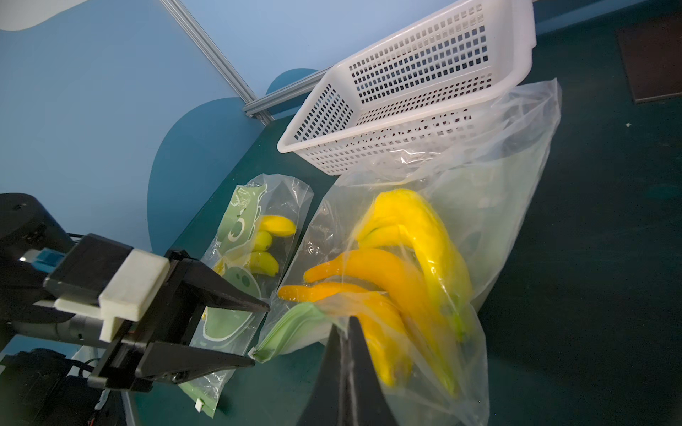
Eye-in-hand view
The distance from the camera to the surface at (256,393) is 28 centimeters.
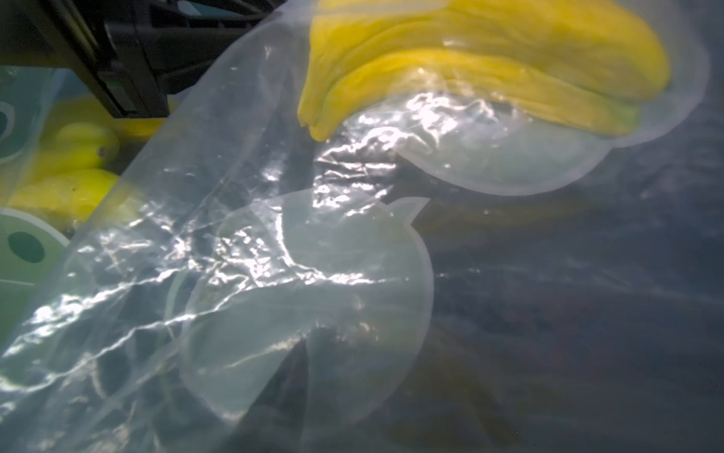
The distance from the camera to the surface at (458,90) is 8 centimeters.
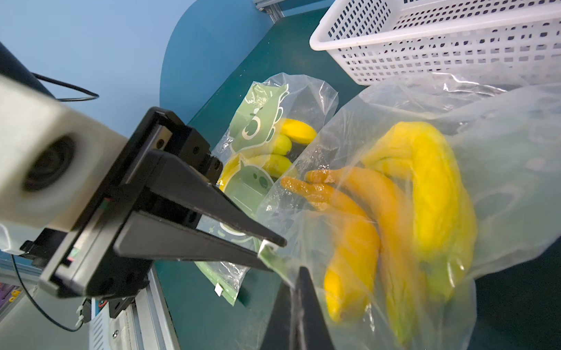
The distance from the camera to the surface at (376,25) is 41 centimeters.
